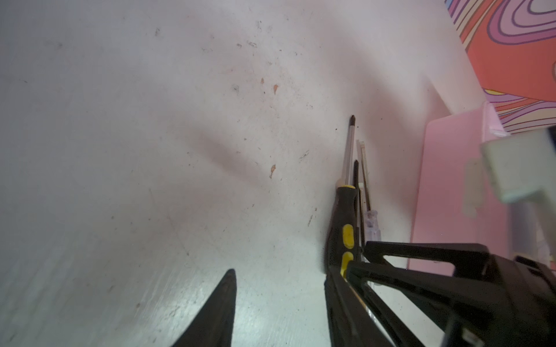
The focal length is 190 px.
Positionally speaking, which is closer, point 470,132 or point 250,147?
point 250,147

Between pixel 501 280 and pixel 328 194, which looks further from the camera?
pixel 328 194

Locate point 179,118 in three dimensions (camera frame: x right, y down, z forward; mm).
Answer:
(-63, -30, 122)

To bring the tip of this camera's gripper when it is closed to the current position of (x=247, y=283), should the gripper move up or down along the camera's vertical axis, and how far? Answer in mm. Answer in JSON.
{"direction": "down", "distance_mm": 26}

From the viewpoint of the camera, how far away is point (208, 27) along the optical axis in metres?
0.135

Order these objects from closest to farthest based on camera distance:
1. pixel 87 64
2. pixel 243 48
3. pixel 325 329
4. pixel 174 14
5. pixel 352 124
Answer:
pixel 87 64
pixel 174 14
pixel 243 48
pixel 325 329
pixel 352 124

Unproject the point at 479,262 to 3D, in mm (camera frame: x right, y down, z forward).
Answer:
(135, 58, 132)

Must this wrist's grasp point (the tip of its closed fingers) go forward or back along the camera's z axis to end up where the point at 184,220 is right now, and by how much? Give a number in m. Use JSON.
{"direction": "forward", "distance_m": 0.027}

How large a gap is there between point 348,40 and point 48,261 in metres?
0.285

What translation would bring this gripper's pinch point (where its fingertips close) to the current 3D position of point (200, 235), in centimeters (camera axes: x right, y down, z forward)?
(-5.0, -1.2, 3.1)

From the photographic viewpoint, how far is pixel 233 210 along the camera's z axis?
137 millimetres

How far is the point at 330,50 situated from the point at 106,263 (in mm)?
237

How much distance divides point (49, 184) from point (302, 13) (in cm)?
21.4

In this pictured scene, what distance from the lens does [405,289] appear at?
116 mm

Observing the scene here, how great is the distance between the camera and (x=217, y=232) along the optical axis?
0.429 feet

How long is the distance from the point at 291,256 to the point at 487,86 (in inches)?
29.49

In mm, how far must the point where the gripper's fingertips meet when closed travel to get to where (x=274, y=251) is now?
60

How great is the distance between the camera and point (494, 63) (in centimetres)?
49.3

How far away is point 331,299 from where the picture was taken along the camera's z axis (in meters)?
0.084

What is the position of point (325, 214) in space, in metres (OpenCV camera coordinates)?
(0.044, 0.040, 0.184)

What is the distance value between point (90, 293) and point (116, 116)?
85 mm

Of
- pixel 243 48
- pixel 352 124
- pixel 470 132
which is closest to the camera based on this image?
pixel 243 48

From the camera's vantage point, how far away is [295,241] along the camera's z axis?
0.164 meters

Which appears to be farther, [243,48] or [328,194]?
[328,194]

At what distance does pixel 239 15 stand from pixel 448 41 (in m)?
0.472

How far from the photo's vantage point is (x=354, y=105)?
0.218m

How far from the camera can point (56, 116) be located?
0.306 feet
